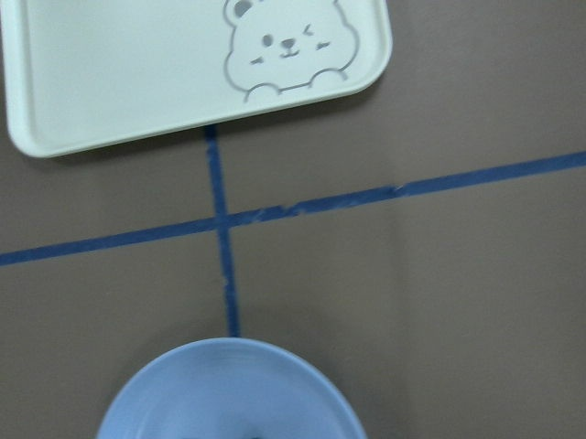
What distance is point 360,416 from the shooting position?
297 millimetres

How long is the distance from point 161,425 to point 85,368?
7.7 cm

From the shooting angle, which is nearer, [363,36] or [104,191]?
[363,36]

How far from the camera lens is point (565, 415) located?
278 mm

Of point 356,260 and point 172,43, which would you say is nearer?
point 356,260

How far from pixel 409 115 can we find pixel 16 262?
0.333m

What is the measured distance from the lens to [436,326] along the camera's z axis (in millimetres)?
294

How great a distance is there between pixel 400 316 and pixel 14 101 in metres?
0.353

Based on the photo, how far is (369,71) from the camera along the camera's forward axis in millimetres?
309

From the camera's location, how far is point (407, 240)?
300 millimetres

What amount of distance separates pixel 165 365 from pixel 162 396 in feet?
0.094

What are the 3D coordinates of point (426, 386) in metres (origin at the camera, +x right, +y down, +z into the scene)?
(0.091, 0.116, 0.292)

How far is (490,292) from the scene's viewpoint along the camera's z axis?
0.290m

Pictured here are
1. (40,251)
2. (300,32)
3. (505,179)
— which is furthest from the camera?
(40,251)

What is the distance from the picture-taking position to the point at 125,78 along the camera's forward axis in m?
0.341

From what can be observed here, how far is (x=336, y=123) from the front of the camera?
314mm

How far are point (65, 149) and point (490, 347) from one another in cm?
35.0

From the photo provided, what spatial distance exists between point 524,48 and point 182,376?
1.105ft

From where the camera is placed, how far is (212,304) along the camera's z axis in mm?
319

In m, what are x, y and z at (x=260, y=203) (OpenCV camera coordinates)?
(-0.025, -0.011, 0.318)

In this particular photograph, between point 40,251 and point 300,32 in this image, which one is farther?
point 40,251

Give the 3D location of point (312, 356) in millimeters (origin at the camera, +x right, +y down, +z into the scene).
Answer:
(13, 100, 305)

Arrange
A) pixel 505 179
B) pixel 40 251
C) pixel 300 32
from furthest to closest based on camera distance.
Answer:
pixel 40 251 > pixel 300 32 > pixel 505 179
